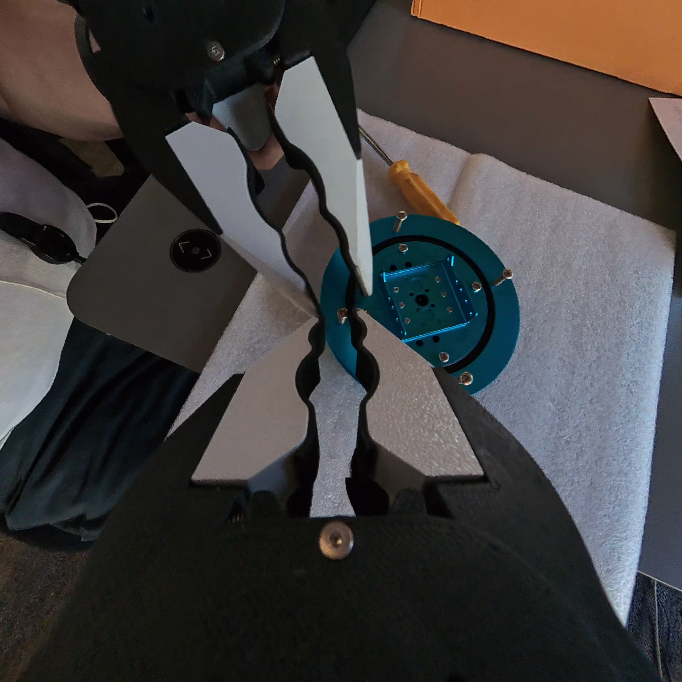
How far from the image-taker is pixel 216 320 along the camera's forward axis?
192mm

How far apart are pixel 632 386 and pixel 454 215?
0.540 ft

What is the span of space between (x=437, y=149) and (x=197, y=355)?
0.24 m

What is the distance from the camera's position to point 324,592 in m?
0.04

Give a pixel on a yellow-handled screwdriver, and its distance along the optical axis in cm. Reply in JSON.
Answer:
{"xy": [420, 191], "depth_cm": 20.2}

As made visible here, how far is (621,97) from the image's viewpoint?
0.26 metres

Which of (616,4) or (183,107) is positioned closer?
(183,107)

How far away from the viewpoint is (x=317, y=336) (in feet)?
0.40

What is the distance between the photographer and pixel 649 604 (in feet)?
2.55

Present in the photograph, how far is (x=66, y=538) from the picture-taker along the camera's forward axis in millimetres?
354

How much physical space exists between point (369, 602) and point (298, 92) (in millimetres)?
162

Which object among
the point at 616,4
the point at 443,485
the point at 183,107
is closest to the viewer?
the point at 443,485

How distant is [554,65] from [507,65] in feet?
0.15

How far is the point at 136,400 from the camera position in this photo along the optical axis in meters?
0.29

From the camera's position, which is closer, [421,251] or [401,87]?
[421,251]

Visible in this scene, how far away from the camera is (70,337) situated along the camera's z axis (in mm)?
278

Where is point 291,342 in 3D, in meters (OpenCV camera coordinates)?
(-0.019, 0.001, 0.110)

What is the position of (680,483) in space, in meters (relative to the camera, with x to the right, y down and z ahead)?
(0.214, 0.090, 0.180)
